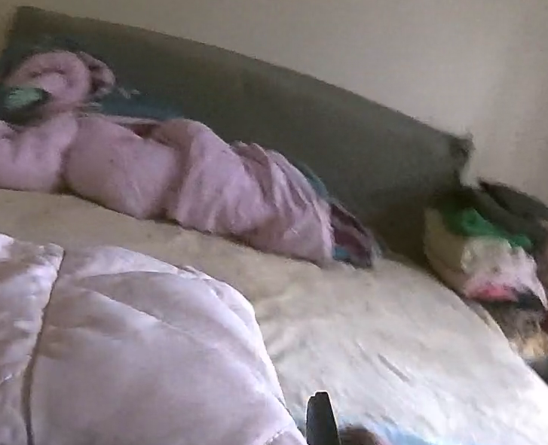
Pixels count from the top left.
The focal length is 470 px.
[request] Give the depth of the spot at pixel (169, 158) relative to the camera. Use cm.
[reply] 125.5 centimetres.
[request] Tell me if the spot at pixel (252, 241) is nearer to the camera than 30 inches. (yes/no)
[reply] No.
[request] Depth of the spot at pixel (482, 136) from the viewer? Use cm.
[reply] 219.4 centimetres.
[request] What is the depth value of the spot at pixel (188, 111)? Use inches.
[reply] 72.1 inches.
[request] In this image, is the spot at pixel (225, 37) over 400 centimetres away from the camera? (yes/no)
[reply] No.
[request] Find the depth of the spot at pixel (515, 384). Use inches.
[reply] 35.5 inches.
